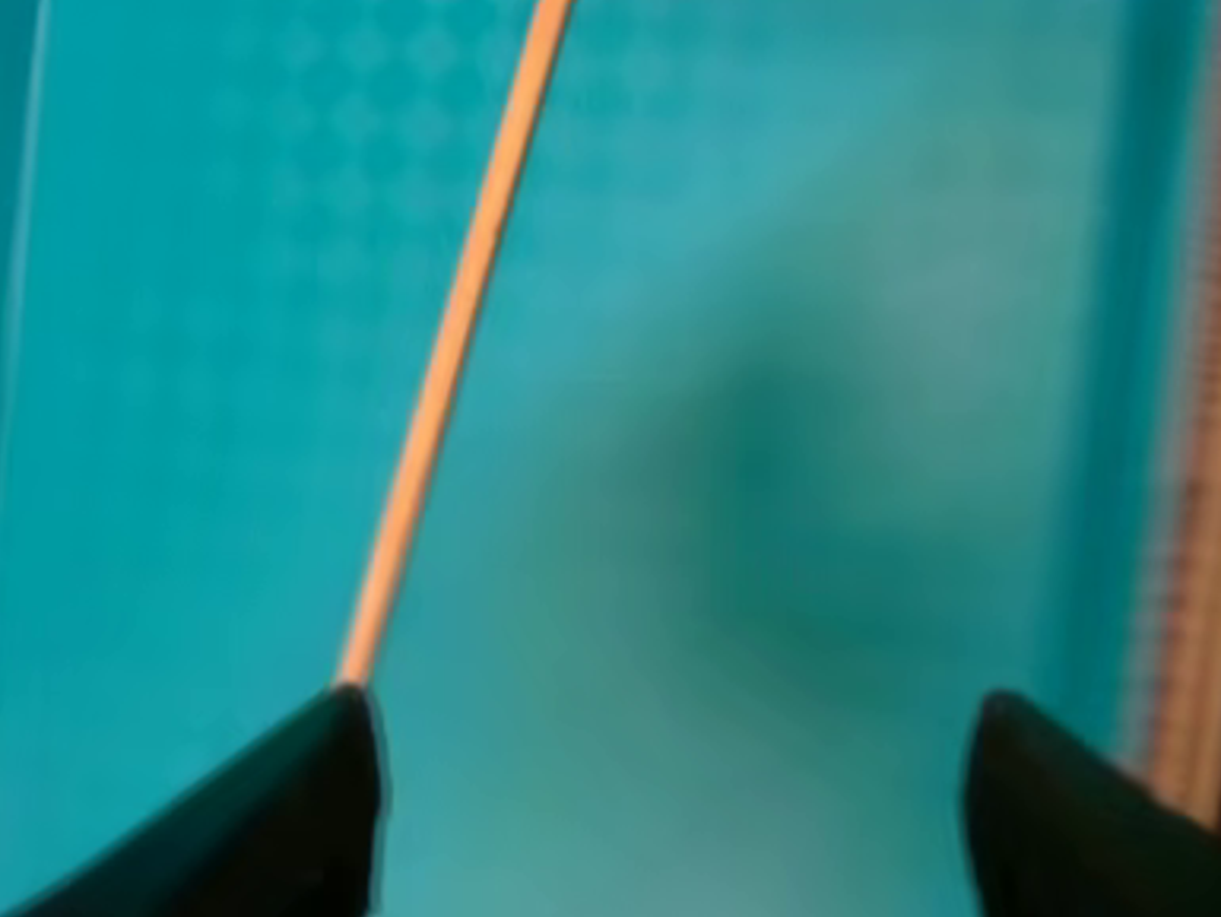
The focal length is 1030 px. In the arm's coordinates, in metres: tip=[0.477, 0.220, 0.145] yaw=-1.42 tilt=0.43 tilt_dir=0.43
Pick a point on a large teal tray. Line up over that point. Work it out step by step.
Large teal tray: at (794, 528)
Going straight down, the gripper lands at: (750, 506)
Gap right in the picture ≈ 0.010 m
Gap up in the picture ≈ -0.005 m
Picture right, in the arm's axes = (cos(yaw), sin(yaw)) = (cos(-1.42), sin(-1.42)) = (0.150, -0.989)
Picture up, in the arm's axes = (-sin(yaw), cos(yaw)) = (0.989, 0.150)
Move = gap right × picture right + gap up × picture up = 0.010 × (0.150, -0.989) + (-0.005) × (0.989, 0.150) = (-0.003, -0.011) m
New position = tip + move = (0.477, 0.220) + (-0.003, -0.011) = (0.474, 0.209) m
Distance to move = √((-0.003)² + (-0.011)²) = 0.011 m
Lined up before moving (within 0.02 m)? 0.011 < 0.02, so yes
